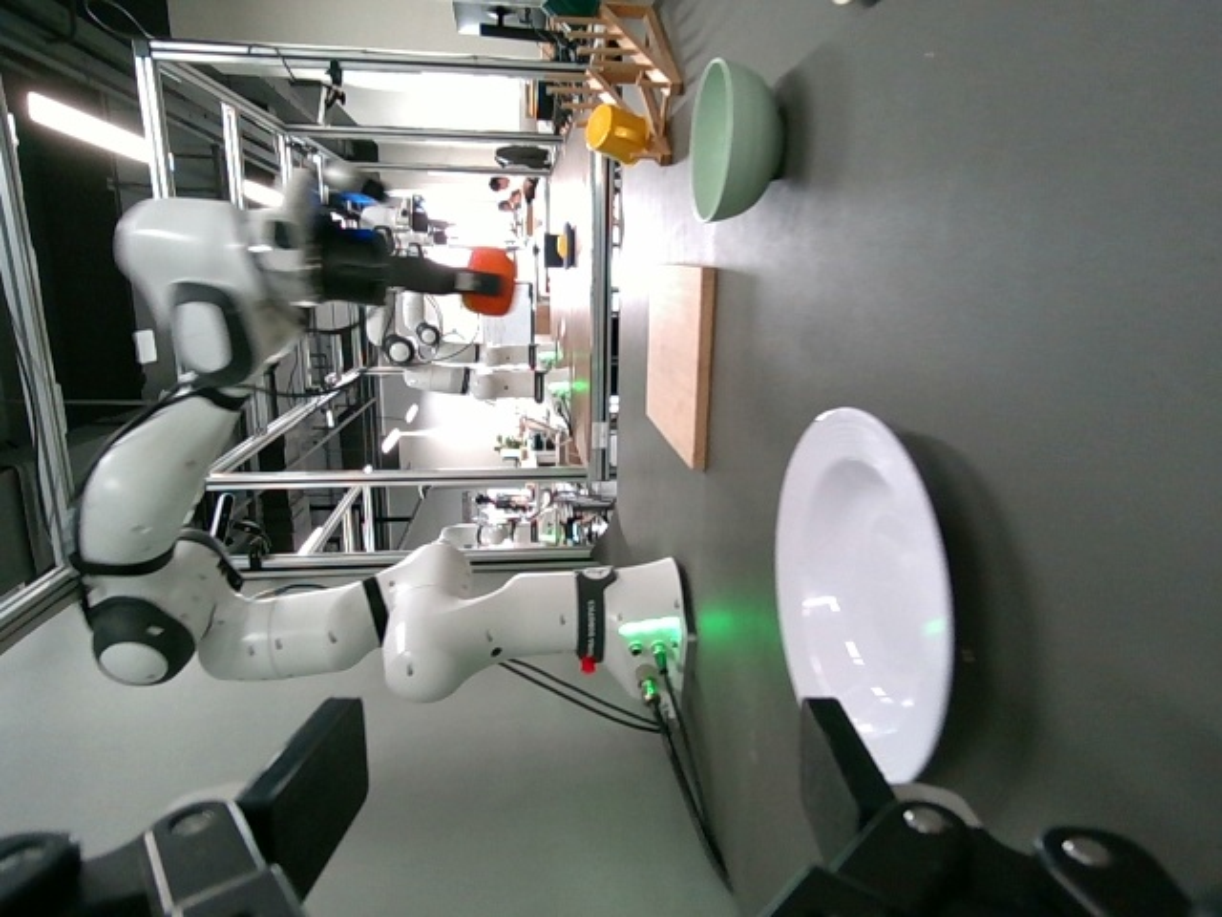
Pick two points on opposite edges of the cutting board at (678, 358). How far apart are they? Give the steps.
Real size ≈ 24.0 cm
Edges: (674, 450), (683, 265)
Size in the image = √((683 - 674)² + (450 - 265)²) = 185 px
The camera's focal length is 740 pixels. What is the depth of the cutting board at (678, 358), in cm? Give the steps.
Distance = focal length · real size / size in the image = 740 · 24.0 / 185 = 96.0 cm
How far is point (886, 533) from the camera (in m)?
0.437
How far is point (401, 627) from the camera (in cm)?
91.4
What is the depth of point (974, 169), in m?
0.362
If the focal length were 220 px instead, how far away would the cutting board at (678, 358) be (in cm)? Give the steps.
Distance = focal length · real size / size in the image = 220 · 24.0 / 185 = 28.5 cm
